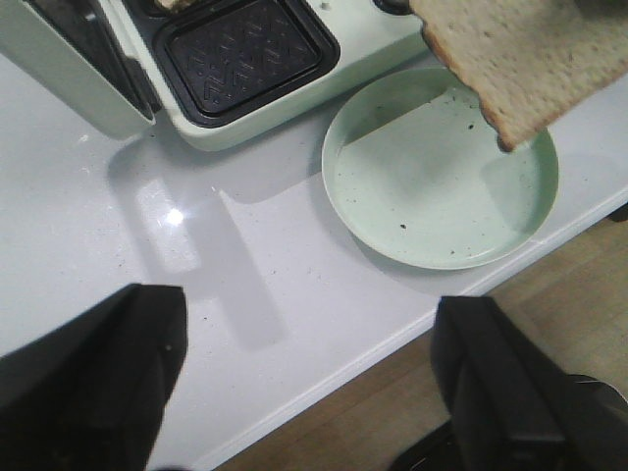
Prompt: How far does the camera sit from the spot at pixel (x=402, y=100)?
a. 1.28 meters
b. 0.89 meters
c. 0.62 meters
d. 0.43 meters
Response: d. 0.43 meters

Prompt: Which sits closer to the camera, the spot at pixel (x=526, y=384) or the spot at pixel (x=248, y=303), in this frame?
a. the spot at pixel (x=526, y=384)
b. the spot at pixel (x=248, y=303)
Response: a. the spot at pixel (x=526, y=384)

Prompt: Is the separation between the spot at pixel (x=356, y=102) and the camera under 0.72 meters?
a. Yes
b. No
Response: a. Yes

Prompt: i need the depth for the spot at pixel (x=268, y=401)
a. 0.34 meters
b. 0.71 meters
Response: a. 0.34 meters

